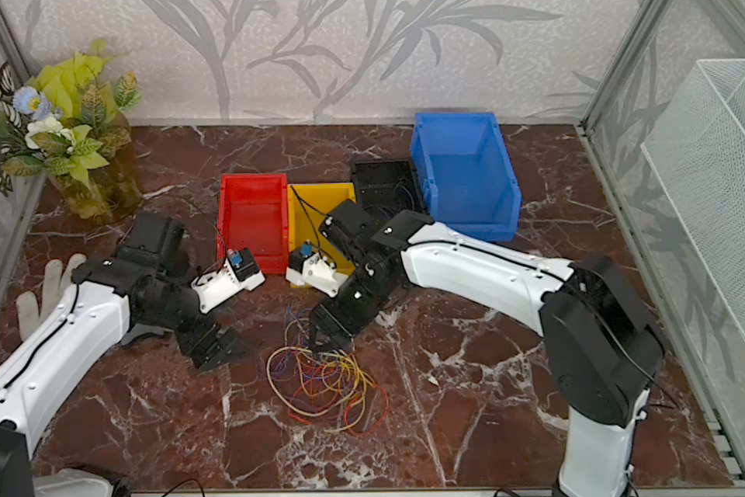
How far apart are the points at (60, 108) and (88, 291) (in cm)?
45.8
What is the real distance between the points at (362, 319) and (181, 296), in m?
0.25
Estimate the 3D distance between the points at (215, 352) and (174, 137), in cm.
59.4
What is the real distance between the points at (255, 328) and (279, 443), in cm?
18.1
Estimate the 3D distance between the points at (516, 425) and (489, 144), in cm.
49.9
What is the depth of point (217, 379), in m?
0.89
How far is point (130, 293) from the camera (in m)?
0.59
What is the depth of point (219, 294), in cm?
73.6
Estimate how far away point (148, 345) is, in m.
0.92
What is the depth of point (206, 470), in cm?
80.2
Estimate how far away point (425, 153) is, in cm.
103.4
